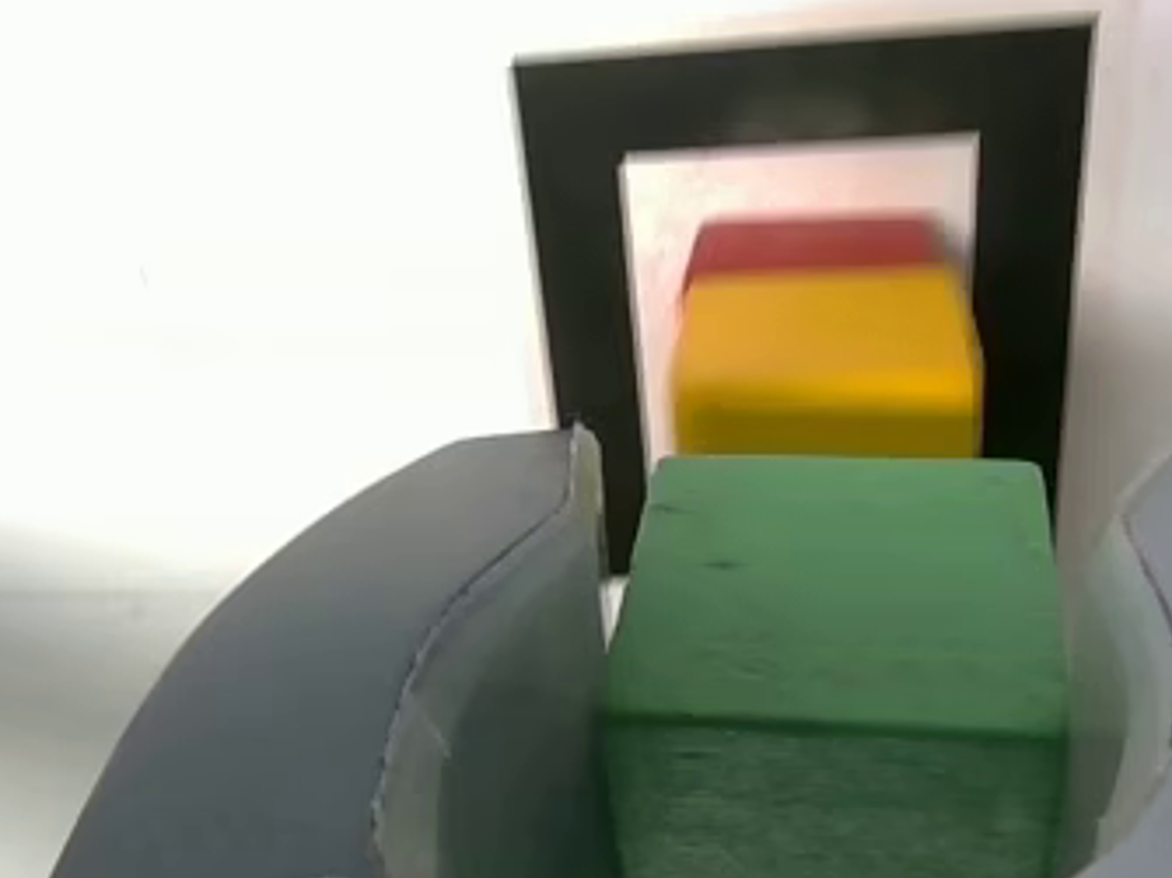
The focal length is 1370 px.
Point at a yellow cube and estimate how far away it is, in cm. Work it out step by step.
Position in the image: (855, 358)
Edges: (673, 362), (981, 362)
Size in the image = 981 - 673 = 308 px
Actual size ≈ 4.1 cm
Distance = focal length · actual size / size in the image = 1370 · 4.1 / 308 = 18.2 cm
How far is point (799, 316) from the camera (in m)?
0.197
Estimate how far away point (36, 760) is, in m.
0.345
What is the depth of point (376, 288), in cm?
26.3
